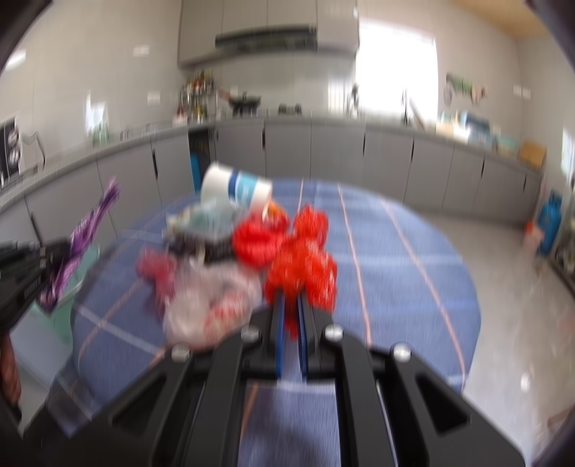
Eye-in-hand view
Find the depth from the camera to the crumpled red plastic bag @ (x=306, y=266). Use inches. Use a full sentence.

The camera is separated from the crumpled red plastic bag @ (x=306, y=266) by 4.9 inches.

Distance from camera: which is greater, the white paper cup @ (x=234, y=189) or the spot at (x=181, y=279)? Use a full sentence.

Between the white paper cup @ (x=234, y=189) and the spot at (x=181, y=279), the object deeper in the scene is the white paper cup @ (x=234, y=189).

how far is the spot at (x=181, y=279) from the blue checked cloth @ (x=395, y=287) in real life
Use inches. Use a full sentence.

In the real scene, the blue checked cloth @ (x=395, y=287) and the spot at (x=181, y=279) are separated by 8.8 inches, point to point.

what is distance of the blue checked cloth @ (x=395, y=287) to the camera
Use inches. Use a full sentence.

Relative to the camera, the blue checked cloth @ (x=395, y=287) sits at a depth of 9.1 inches.

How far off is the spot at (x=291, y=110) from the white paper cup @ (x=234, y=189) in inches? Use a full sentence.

The straight-line distance between the white paper cup @ (x=234, y=189) and the spot at (x=291, y=110) is 71.5 inches.

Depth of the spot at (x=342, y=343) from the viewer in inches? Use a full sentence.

Judging by eye, the spot at (x=342, y=343) is 2.7 inches from the camera.

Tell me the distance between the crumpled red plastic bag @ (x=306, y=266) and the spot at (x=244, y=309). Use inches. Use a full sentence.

The 3D distance between the crumpled red plastic bag @ (x=306, y=266) and the spot at (x=244, y=309) comes to 2.9 inches.

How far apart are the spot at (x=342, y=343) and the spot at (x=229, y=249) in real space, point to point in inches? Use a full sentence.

The spot at (x=342, y=343) and the spot at (x=229, y=249) are 8.0 inches apart.

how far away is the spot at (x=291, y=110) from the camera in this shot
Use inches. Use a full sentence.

The z-distance from the camera to the spot at (x=291, y=110) is 68.8 inches.

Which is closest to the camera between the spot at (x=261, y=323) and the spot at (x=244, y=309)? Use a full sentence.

Checking the spot at (x=261, y=323) against the spot at (x=244, y=309), the one with less depth is the spot at (x=261, y=323).

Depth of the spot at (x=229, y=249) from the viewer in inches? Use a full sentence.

From the lens, the spot at (x=229, y=249) is about 9.9 inches away.

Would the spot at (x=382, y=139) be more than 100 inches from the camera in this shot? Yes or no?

no

